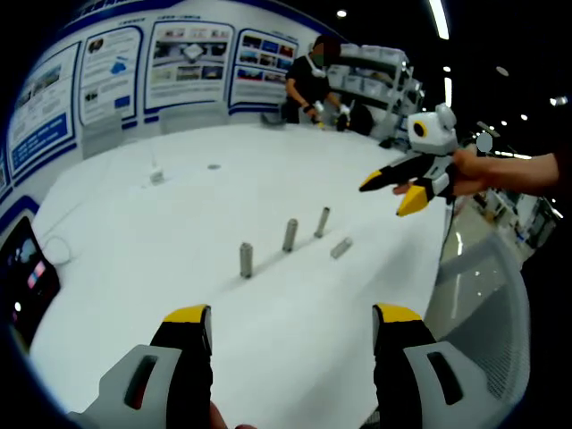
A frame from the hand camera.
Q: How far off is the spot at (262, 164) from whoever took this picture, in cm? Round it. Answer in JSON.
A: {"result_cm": 56}
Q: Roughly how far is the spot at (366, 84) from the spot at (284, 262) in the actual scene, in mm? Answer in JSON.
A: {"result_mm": 2658}
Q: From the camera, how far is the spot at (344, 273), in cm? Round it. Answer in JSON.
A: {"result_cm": 27}
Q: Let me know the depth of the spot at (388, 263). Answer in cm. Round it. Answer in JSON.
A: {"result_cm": 30}
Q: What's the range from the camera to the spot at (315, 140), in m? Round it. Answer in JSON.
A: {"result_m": 0.95}
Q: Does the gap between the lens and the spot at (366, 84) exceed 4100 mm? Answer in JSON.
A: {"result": false}
